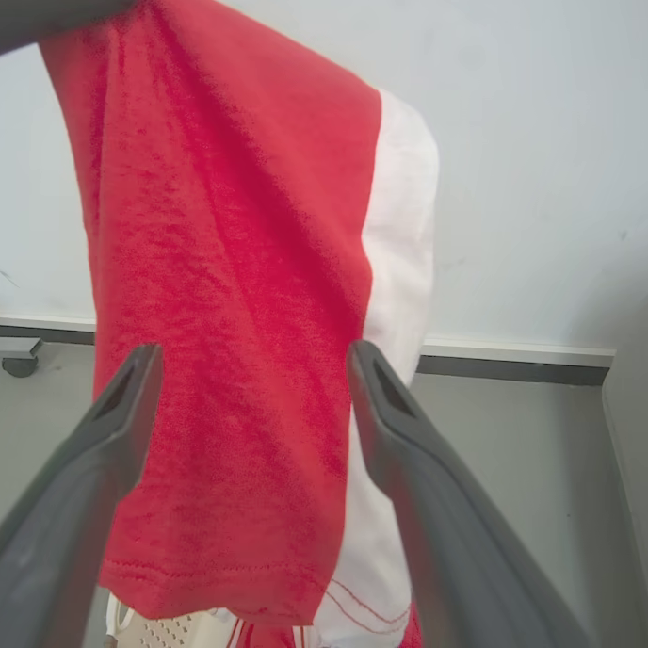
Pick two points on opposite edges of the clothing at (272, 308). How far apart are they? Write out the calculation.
True span ≈ 12.0 cm
Edges: (95, 308), (428, 308)
Apparent span = 428 − 95 = 333 px
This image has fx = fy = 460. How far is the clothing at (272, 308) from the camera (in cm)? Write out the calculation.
Distance = focal length × true span / apparent span = 460 × 12.0 / 333 = 16.6 cm
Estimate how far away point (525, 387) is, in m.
0.689
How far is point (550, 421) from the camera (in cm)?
64.1
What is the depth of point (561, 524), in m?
0.536
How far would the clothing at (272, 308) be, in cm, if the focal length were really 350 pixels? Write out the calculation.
Distance = focal length × true span / apparent span = 350 × 12.0 / 333 = 12.6 cm
